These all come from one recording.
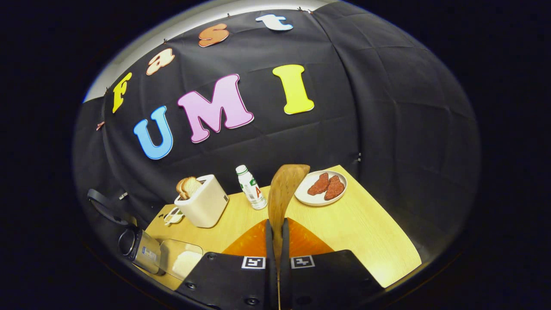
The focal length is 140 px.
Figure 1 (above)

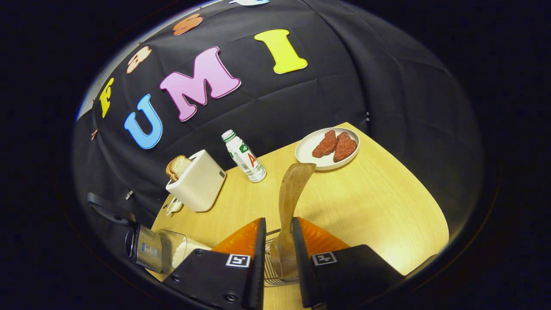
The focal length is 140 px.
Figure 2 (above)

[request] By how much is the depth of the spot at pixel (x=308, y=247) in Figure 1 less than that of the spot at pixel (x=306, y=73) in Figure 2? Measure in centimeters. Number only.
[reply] 43.2
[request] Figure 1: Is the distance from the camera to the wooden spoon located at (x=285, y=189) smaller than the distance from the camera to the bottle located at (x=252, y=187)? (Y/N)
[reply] Y
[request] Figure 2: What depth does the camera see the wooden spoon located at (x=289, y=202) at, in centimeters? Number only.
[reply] 12.1
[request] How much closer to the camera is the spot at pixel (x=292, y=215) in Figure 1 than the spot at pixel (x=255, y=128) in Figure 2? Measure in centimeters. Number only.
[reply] 20.9
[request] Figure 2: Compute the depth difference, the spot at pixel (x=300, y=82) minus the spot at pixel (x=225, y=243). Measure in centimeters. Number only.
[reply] 45.4
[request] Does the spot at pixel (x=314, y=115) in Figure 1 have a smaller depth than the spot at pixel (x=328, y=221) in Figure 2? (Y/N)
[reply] N
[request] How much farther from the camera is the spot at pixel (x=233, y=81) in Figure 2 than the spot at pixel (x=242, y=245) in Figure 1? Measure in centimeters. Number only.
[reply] 41.4
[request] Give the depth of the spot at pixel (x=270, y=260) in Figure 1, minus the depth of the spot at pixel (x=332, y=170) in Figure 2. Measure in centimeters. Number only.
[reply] -26.7
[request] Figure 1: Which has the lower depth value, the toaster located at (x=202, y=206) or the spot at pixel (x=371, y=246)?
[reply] spot at pixel (x=371, y=246)
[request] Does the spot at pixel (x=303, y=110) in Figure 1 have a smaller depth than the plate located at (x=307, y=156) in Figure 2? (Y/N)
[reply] N
